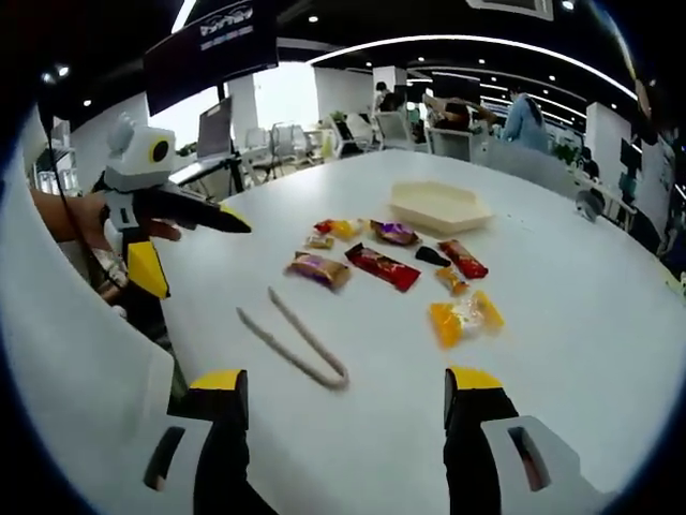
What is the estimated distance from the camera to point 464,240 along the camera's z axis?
332 millimetres

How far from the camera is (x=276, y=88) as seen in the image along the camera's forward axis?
3.66 m

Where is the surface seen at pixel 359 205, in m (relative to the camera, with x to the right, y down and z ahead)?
(0.026, -0.126, 0.460)

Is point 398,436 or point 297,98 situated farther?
point 297,98

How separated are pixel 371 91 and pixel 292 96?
2.44 meters

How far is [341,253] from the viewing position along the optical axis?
1.051ft

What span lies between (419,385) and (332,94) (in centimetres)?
614.2

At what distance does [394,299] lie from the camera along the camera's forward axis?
243 millimetres

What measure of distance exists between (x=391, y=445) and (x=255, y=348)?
5.99 inches

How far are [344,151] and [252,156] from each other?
101.1cm

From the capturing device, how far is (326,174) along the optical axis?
69.1cm

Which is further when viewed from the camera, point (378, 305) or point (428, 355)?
point (378, 305)

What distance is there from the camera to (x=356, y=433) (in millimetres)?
134

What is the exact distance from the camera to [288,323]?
0.23 metres

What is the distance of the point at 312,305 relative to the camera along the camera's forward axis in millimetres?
245

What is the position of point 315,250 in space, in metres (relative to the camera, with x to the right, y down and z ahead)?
(-0.046, -0.022, 0.331)

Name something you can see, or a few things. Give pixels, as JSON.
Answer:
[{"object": "worktop", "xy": [557, 322]}]

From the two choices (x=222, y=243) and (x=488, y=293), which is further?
(x=222, y=243)
